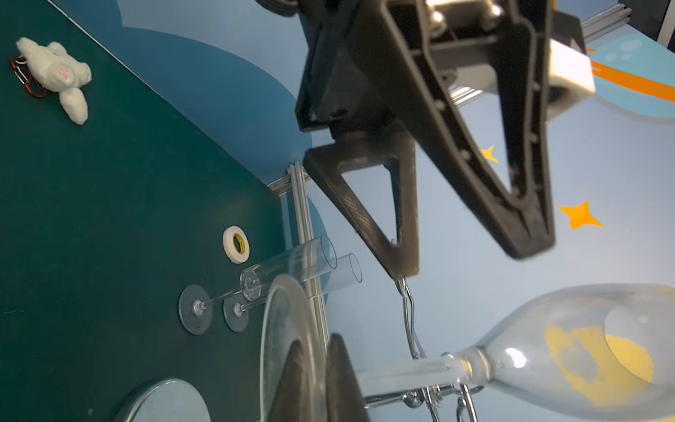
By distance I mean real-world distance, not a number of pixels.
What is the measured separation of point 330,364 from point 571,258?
68.2cm

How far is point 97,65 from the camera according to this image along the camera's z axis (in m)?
0.471

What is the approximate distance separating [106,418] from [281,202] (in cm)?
64.9

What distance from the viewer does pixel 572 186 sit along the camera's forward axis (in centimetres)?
66.7

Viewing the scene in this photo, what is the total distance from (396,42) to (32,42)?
49.8cm

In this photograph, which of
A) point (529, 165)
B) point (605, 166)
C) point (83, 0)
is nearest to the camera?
point (529, 165)

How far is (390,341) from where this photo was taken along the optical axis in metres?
0.703

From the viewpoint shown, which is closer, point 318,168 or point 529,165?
point 529,165

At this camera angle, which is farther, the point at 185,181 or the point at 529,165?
the point at 185,181

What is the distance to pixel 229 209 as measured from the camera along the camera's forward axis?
692 mm

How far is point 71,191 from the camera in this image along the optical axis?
37.7 cm

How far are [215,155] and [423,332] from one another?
565 mm

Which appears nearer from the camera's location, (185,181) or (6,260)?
(6,260)

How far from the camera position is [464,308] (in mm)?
668

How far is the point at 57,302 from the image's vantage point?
33.2 centimetres

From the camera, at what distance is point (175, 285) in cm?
48.8

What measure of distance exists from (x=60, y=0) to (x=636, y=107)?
1.102m

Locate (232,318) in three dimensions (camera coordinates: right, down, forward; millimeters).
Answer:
(-190, 177, 582)

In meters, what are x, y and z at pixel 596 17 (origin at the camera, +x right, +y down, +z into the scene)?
(0.598, -0.422, 0.749)

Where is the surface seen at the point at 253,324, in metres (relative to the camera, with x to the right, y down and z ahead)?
(-0.166, 0.203, 0.637)

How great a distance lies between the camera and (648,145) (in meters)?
0.639

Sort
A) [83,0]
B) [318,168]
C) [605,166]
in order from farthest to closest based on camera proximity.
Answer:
[605,166]
[83,0]
[318,168]

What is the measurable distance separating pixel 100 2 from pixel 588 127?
0.975 meters
